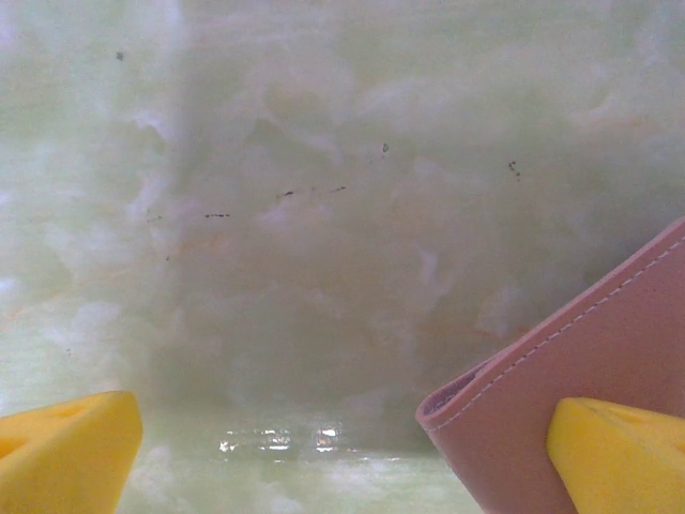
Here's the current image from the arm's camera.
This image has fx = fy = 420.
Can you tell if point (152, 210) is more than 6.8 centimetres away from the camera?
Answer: Yes
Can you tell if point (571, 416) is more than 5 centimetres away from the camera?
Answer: Yes
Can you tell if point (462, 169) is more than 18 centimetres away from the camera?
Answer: No
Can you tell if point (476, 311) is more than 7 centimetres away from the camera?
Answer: Yes
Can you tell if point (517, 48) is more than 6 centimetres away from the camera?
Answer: Yes
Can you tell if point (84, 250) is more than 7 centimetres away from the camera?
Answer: Yes
